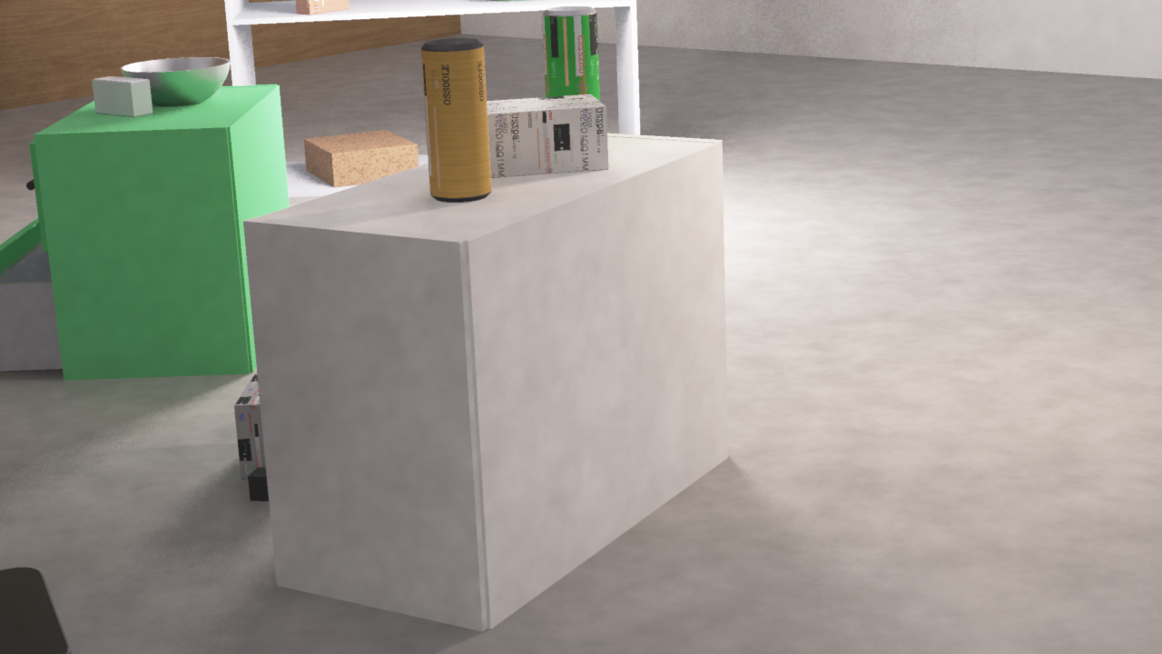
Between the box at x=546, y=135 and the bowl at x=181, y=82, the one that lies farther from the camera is the bowl.
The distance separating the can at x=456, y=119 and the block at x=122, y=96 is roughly 2.8 feet.
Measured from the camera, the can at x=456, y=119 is 5.0 feet away.
